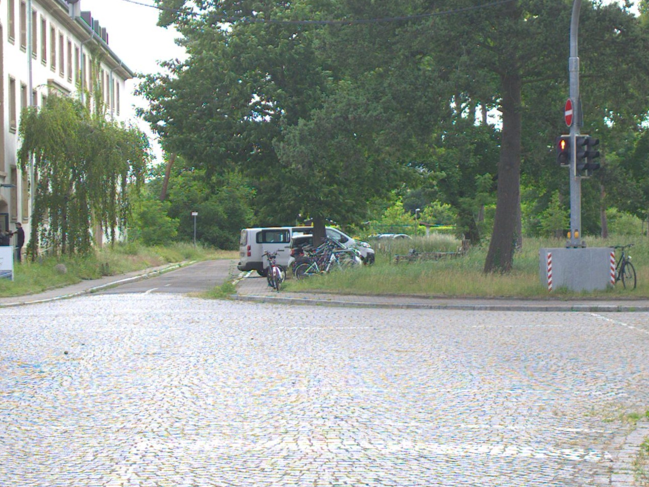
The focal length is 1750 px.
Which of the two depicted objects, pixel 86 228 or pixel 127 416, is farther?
pixel 86 228

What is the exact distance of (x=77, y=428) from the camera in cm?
1387

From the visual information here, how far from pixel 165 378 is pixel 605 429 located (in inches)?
227

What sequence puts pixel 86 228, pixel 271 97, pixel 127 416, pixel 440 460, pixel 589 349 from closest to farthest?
pixel 440 460 → pixel 127 416 → pixel 589 349 → pixel 271 97 → pixel 86 228

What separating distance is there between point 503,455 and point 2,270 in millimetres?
37675

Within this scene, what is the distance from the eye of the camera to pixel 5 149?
6313 centimetres

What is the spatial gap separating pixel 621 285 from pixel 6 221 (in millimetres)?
31710

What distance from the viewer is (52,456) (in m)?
12.2

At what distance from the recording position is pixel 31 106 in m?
69.4

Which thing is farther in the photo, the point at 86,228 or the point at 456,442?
the point at 86,228

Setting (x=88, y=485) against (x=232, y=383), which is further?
(x=232, y=383)

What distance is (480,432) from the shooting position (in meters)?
13.7

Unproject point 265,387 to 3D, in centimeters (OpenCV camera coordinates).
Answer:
(-58, 140, 1719)

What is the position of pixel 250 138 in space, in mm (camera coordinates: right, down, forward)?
(-2404, -3388, 56855)

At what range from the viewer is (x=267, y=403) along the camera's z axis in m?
15.6

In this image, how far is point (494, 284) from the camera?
39.5 metres

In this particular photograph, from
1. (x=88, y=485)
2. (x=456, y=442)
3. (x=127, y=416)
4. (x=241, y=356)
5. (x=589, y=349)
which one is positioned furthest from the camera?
(x=589, y=349)

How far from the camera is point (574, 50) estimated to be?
133 ft

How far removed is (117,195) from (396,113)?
29.0 metres

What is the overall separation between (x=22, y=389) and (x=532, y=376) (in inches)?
212

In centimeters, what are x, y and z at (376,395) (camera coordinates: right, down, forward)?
(49, 143, 1652)

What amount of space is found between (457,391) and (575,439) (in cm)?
355

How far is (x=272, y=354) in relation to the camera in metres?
21.7
